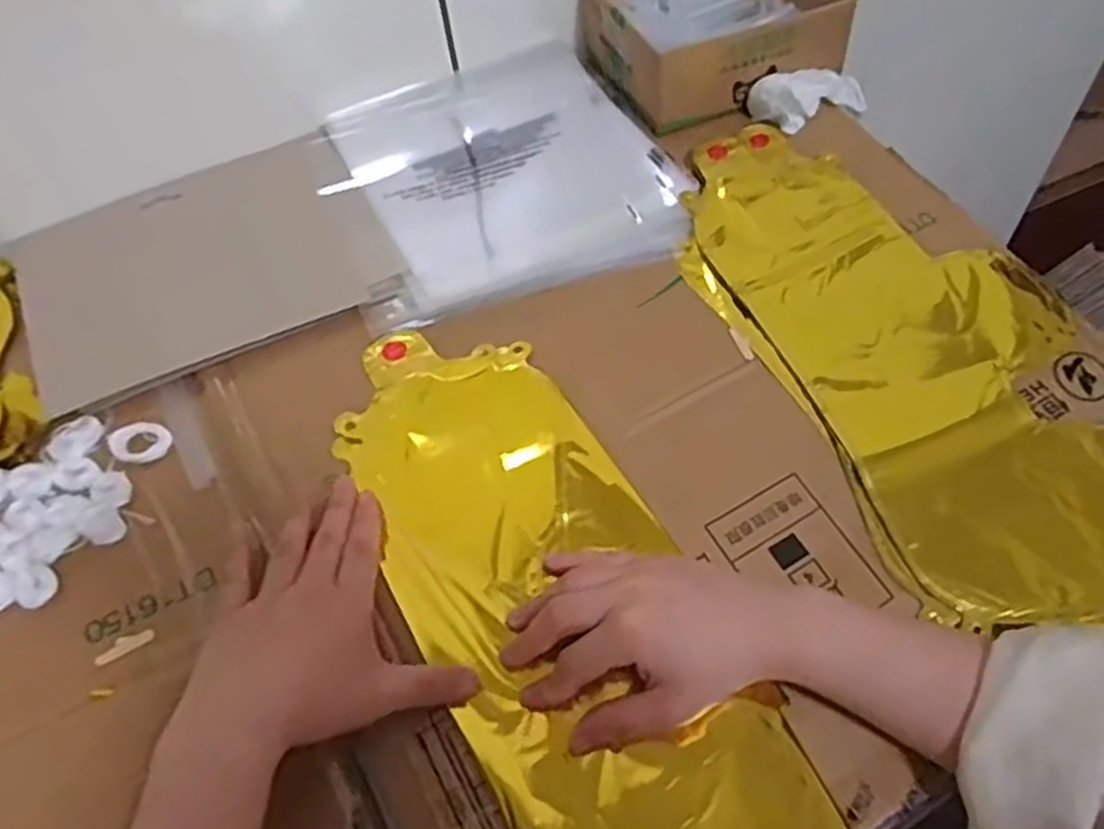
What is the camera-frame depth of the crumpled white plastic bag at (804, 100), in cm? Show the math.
Edge pixels: (749, 116), (857, 81)
Physical size across the view: about 9.1 cm
Size in pixels = sqrt((857 - 749)^2 + (116 - 81)^2) = 114 px
Focal length: about 840 px
Distance from the camera = focal length * physical size / size in pixels = 840 * 9.1 / 114 = 67.1 cm
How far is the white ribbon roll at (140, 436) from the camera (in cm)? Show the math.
Edge pixels: (110, 452), (171, 433)
Physical size across the view: about 3.6 cm
Size in pixels = sqrt((171 - 110)^2 + (452 - 433)^2) = 64 px
Distance from the camera = focal length * physical size / size in pixels = 840 * 3.6 / 64 = 47.2 cm
